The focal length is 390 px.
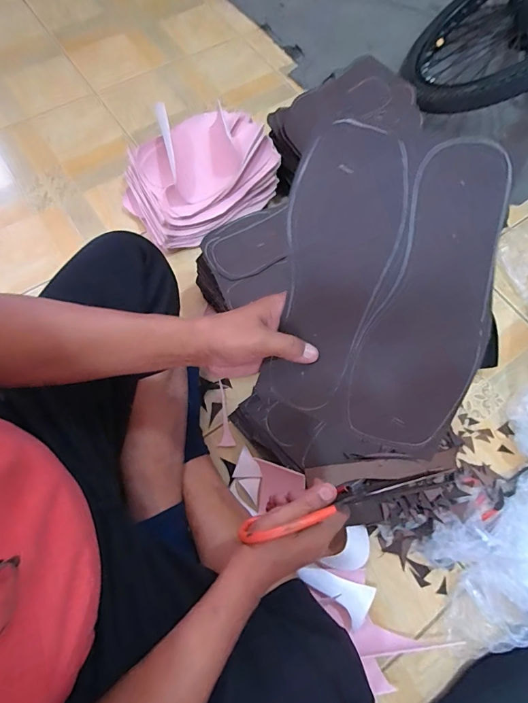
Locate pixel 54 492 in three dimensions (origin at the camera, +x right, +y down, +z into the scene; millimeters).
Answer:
(-180, 121, 332)

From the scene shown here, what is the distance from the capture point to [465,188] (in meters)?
0.319

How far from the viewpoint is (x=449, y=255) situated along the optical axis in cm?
32.2

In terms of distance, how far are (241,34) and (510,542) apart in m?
1.190

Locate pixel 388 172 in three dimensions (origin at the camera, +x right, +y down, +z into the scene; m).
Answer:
(0.107, -0.153, 0.331)

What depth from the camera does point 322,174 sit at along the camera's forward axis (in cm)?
34.7

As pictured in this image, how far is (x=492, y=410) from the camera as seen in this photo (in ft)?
2.159

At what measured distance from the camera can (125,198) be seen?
0.755 metres

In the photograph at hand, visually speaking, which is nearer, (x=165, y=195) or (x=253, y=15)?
(x=165, y=195)

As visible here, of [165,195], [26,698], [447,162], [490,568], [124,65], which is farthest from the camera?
[124,65]

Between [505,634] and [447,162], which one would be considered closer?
[447,162]

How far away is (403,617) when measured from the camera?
1.773ft

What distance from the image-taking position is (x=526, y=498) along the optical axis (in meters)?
0.562

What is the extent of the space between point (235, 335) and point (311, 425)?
1.016 ft

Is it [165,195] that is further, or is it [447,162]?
[165,195]

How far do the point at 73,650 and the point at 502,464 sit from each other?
623mm

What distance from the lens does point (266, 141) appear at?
0.714 m

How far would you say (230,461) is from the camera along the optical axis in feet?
1.969

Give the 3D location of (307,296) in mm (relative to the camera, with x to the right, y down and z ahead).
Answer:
(40, -51, 356)

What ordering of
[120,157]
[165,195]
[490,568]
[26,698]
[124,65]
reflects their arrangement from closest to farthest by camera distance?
[26,698] → [490,568] → [165,195] → [120,157] → [124,65]

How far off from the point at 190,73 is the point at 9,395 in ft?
2.808

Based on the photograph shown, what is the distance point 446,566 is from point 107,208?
0.840 m

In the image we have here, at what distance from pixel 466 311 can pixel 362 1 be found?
1082 mm
